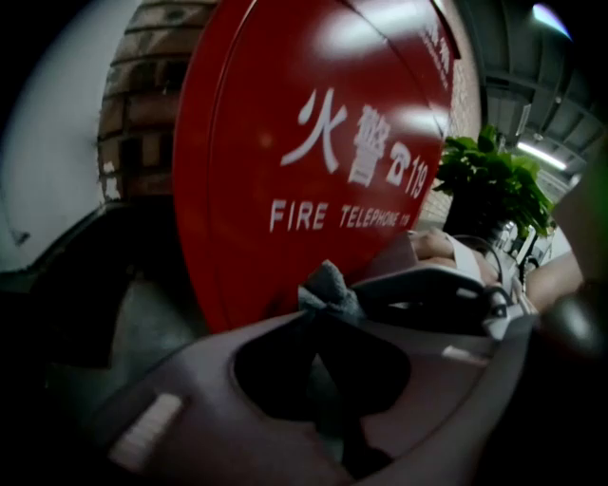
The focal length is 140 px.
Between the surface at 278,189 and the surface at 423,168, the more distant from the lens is the surface at 423,168.
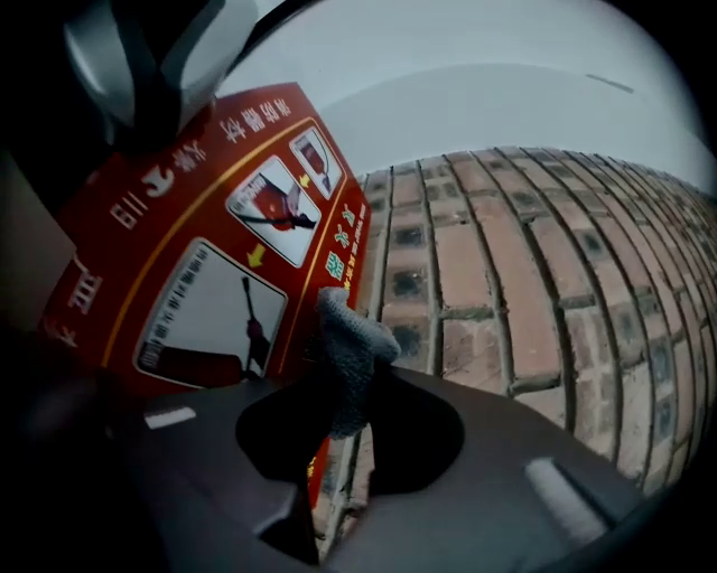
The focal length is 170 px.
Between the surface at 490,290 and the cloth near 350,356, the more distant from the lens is the surface at 490,290.
